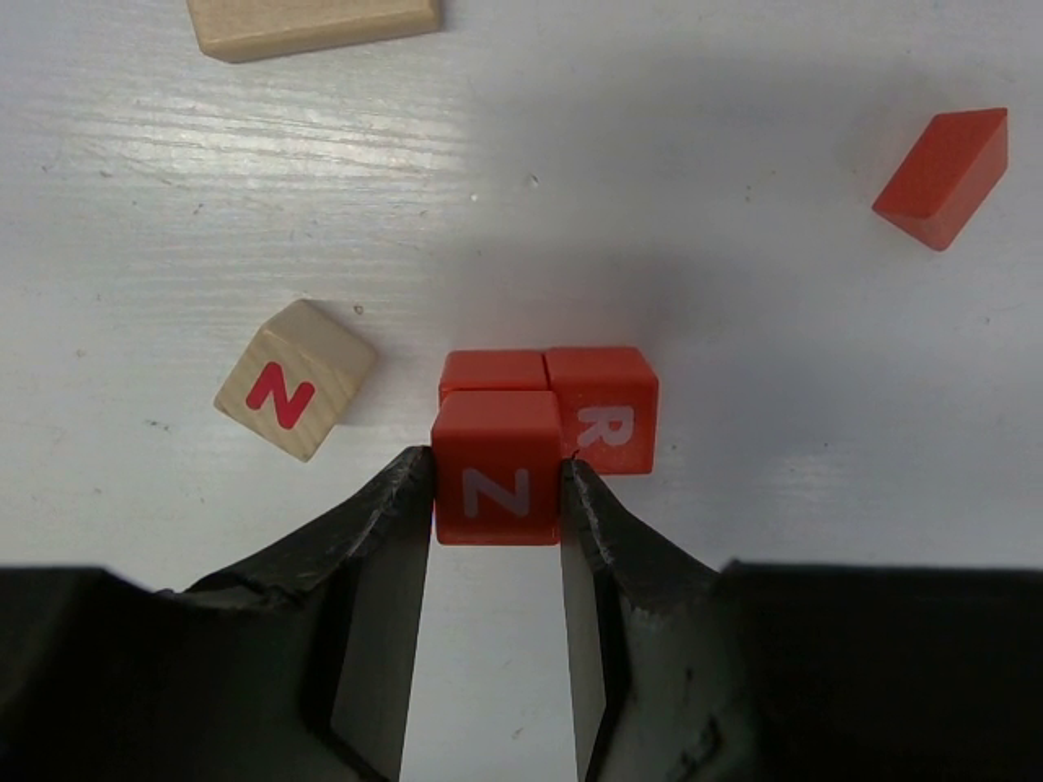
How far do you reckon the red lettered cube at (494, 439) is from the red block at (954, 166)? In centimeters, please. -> Approximately 13.7 centimeters.
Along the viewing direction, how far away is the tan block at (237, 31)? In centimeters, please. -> Roughly 15.4 centimeters from the viewpoint.
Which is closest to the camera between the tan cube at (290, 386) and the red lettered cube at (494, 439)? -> The red lettered cube is nearer the lens.
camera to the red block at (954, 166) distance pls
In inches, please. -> 6.4 inches or so.
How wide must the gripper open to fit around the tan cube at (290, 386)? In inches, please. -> Somewhere near 1.2 inches.
